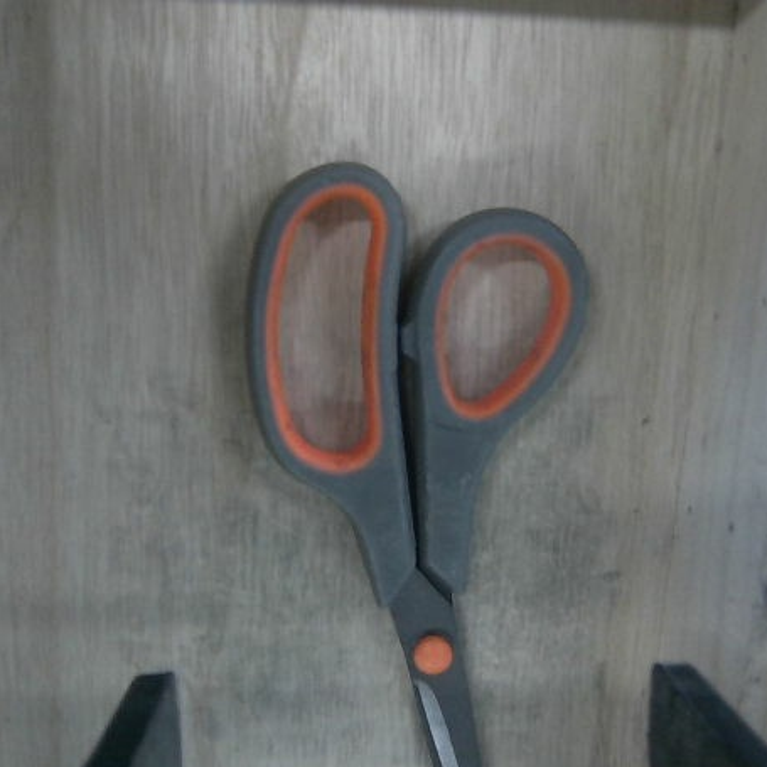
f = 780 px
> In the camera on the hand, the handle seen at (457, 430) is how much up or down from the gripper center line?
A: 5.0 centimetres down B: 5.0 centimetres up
B
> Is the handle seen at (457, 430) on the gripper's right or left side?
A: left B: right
B
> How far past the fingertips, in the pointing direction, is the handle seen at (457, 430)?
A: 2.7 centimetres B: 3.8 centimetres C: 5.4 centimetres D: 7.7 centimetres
A
